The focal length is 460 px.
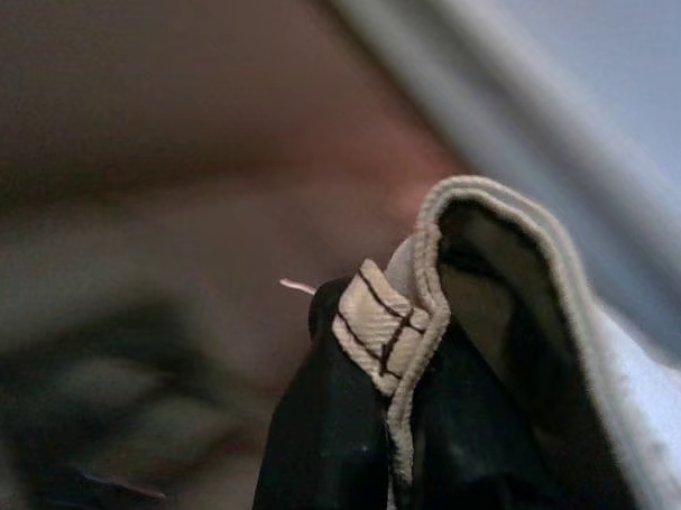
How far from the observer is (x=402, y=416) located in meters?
0.06

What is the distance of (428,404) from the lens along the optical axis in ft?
0.20

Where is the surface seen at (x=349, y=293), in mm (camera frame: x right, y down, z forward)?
(1, 6, 72)

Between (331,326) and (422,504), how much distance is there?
2.6cm

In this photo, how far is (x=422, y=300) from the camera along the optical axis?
0.225 ft

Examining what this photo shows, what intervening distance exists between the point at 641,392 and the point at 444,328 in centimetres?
2.6

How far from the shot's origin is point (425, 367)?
2.63 inches

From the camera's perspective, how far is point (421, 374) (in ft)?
0.21

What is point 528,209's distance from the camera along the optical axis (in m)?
0.07

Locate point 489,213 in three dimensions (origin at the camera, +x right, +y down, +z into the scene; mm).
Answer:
(23, -6, 69)

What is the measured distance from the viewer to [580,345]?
6.0 cm

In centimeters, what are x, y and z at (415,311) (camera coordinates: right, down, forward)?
(1.1, 0.9, 6.8)

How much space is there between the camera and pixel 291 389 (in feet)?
0.22

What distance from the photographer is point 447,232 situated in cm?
7.3
